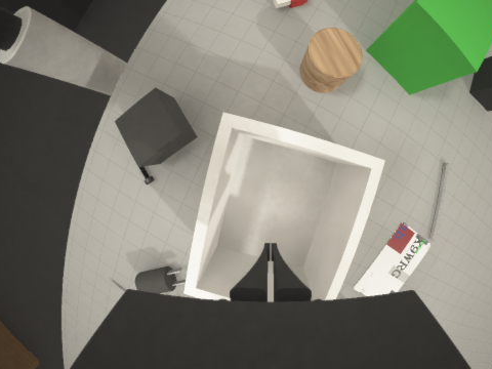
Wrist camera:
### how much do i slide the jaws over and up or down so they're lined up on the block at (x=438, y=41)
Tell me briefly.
Just 115 millimeters right and 139 millimeters up.

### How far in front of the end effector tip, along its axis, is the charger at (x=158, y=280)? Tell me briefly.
37 millimeters from the fingertips.

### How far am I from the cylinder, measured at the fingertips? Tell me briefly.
About 132 millimeters.

